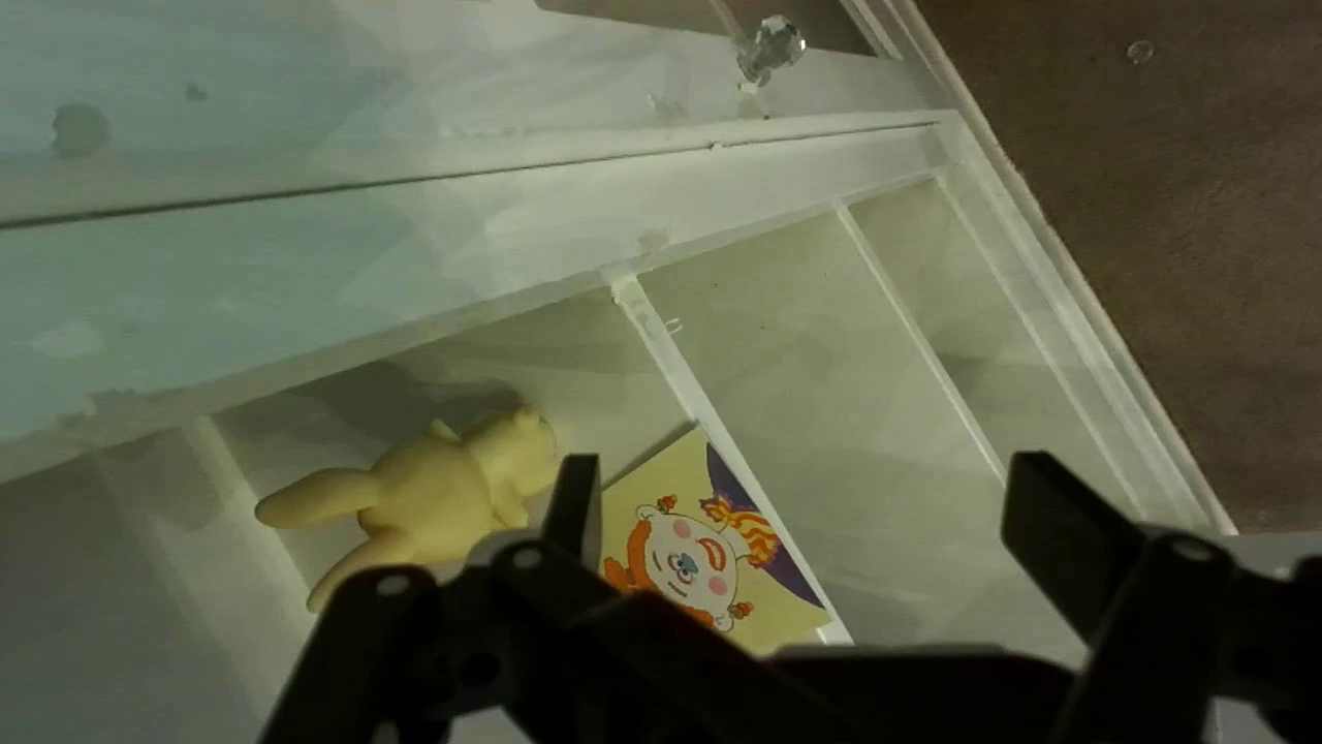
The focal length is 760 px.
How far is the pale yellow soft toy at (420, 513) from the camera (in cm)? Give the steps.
Physical size ≈ 5.5 cm
Opposite edges: (393, 447), (440, 561)
Apparent size = √((440 - 393)² + (561 - 447)²) = 123 px
Distance = focal length · physical size / apparent size = 760 · 5.5 / 123 = 34.0 cm
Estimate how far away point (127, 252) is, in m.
0.17
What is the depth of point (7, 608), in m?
0.39
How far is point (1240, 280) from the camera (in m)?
0.76
